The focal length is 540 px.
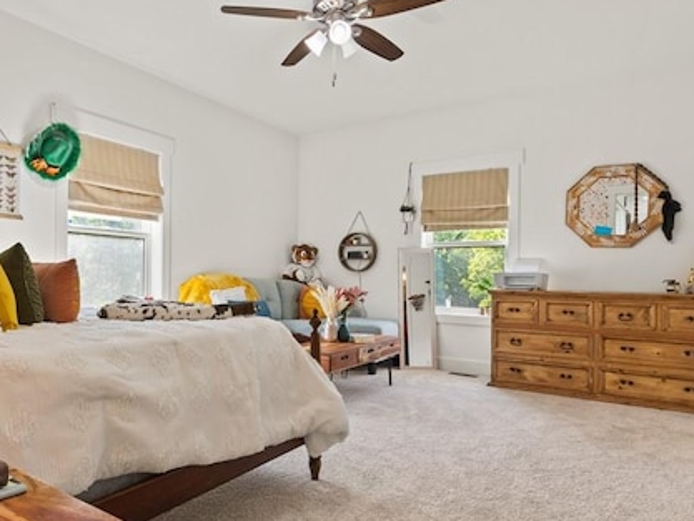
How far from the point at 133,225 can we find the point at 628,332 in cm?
409

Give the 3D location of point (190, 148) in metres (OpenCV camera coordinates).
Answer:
(-1.48, -1.05, 4.97)

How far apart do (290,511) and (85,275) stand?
2.76 metres

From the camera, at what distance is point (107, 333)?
192 cm

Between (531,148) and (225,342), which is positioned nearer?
(225,342)

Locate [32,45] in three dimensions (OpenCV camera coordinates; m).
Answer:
(-2.17, -1.48, 3.56)

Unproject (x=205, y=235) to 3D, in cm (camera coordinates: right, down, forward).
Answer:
(-138, -24, 513)

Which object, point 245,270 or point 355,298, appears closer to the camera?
point 355,298

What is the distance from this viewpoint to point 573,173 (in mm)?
5125

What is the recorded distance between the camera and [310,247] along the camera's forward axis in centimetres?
636

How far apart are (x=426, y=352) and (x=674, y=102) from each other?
10.0 feet

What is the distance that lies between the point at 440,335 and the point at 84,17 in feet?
13.9

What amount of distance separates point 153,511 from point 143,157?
134 inches

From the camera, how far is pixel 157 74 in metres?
4.52

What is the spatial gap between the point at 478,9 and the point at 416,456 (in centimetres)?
278

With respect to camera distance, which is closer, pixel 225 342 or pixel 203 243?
pixel 225 342

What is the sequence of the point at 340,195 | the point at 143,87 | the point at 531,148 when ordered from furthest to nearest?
the point at 340,195, the point at 531,148, the point at 143,87

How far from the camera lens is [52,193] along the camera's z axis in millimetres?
3686

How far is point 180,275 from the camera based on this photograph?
4801mm

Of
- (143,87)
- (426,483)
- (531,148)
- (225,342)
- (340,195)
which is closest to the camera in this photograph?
(225,342)

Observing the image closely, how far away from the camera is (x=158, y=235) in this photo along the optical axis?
15.2 feet

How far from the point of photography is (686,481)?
8.97ft

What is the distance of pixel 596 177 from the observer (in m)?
5.00
